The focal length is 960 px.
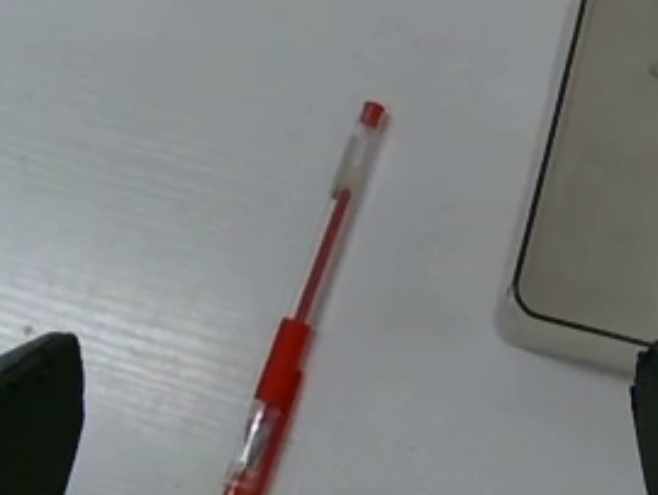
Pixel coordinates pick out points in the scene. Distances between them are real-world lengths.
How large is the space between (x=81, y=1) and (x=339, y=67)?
10.2cm

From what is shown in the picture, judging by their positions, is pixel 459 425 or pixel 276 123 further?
pixel 276 123

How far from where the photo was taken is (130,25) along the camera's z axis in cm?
36.4

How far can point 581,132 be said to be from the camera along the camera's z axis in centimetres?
34.3

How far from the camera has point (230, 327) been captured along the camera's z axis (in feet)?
1.102

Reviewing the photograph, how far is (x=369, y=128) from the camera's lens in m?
0.348

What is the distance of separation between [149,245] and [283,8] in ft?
0.334

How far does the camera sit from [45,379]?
0.137 meters

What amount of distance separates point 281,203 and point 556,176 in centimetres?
9.9

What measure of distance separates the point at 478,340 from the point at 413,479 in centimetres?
5.2

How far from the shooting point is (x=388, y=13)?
0.359 m

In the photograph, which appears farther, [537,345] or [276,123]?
[276,123]

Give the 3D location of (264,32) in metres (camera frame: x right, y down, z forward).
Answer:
(-0.024, -0.080, 0.360)

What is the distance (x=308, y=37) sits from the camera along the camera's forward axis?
0.358 metres

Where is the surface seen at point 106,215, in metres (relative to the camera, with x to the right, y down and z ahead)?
(-0.079, -0.011, 0.348)

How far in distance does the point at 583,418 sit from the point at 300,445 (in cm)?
9.6

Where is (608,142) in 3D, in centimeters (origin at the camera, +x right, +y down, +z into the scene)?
(10.2, -3.8, 34.2)

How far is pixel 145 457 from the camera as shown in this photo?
1.076ft

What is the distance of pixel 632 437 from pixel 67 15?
0.842 ft

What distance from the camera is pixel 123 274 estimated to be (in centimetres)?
34.3

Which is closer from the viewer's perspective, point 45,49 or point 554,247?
point 554,247
